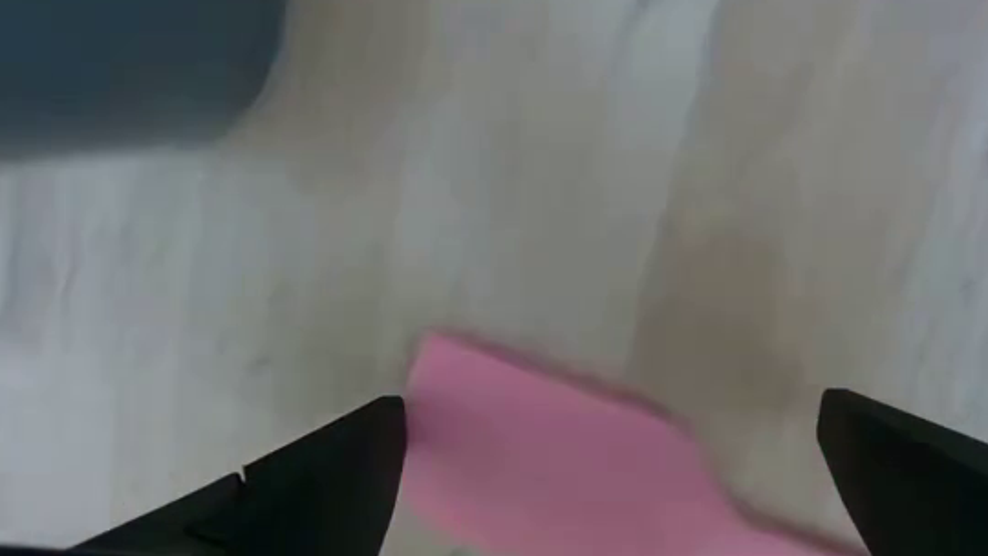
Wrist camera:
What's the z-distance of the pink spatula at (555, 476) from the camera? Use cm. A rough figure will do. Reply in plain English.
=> The range from the camera to the pink spatula at (555, 476) is 10cm.
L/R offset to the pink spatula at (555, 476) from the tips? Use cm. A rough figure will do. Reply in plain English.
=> Lining my fingers up with the pink spatula at (555, 476) takes a sideways move of 1cm left.
